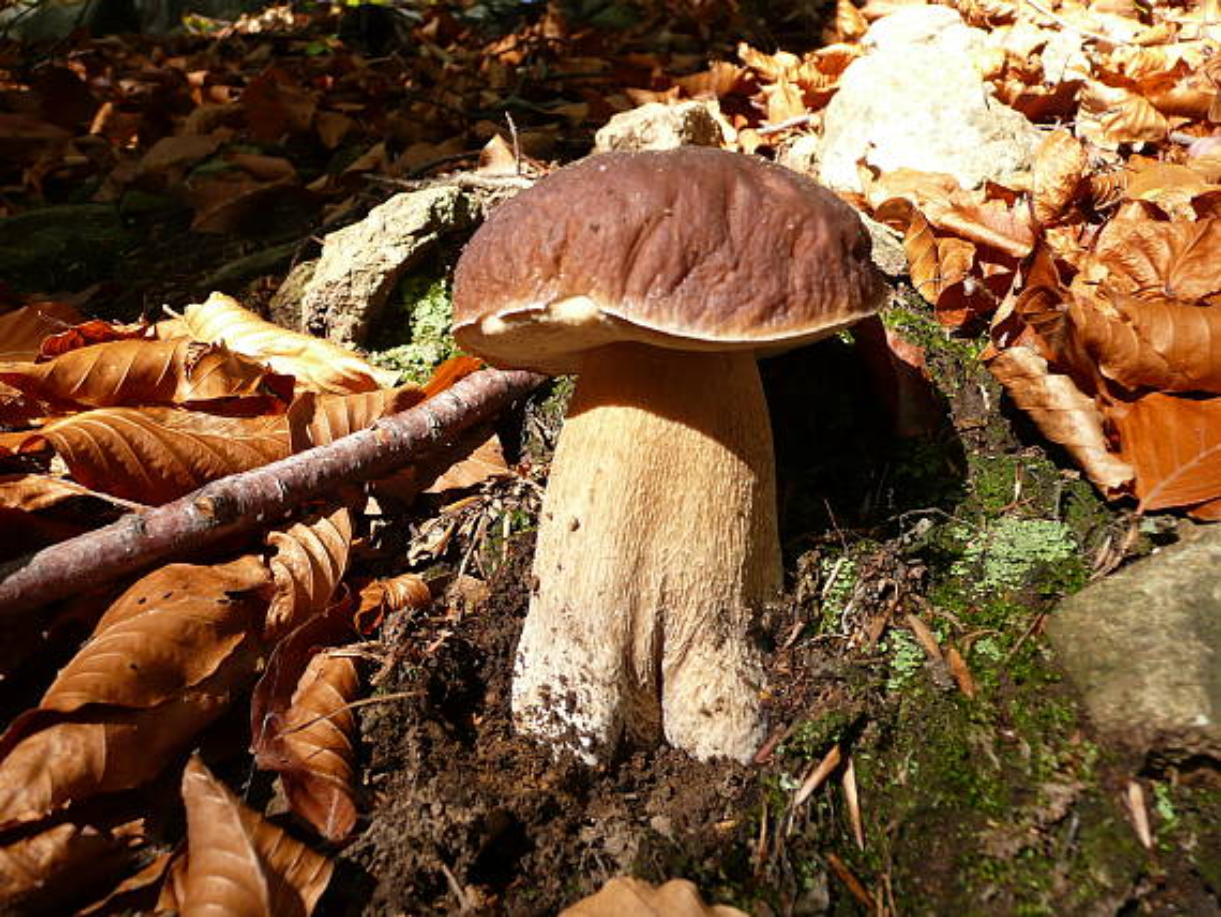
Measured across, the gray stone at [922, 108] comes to 8.8 centimeters.
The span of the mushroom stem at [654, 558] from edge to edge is 6.0 centimeters.
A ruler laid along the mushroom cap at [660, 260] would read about 8.8 centimeters.
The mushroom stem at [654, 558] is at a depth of 22.8 centimeters.
